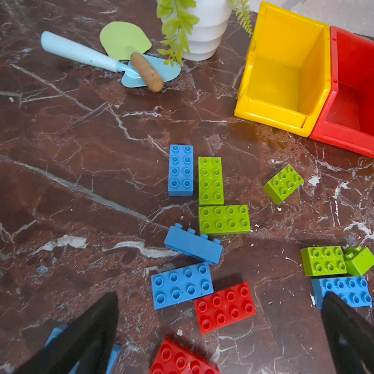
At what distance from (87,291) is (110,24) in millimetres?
402

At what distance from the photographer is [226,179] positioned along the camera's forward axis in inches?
11.76

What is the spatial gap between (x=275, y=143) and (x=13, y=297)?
14.63 inches

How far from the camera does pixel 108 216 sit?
10.95 inches

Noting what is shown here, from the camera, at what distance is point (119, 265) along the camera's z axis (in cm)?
25.9

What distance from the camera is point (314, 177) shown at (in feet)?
0.991

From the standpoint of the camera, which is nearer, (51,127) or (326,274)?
(326,274)

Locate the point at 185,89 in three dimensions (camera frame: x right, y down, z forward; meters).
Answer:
(0.000, -0.151, 0.353)

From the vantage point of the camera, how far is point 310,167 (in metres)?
0.308

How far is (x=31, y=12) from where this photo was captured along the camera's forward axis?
0.398 m

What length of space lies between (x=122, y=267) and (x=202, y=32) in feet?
1.069

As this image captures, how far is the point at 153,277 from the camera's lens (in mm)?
236

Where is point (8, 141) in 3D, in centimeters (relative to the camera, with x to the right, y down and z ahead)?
(-22.6, -5.6, 31.2)

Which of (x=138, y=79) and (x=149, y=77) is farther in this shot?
(x=138, y=79)

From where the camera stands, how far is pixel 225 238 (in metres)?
0.270

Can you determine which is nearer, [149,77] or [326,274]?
[326,274]

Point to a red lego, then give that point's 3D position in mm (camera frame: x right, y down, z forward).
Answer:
(223, 305), at (42, 122, 227)

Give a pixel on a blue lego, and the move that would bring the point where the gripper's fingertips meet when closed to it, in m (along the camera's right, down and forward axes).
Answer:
(181, 284), offset (-0.018, 0.049, 0.140)

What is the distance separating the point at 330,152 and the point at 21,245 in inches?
17.31
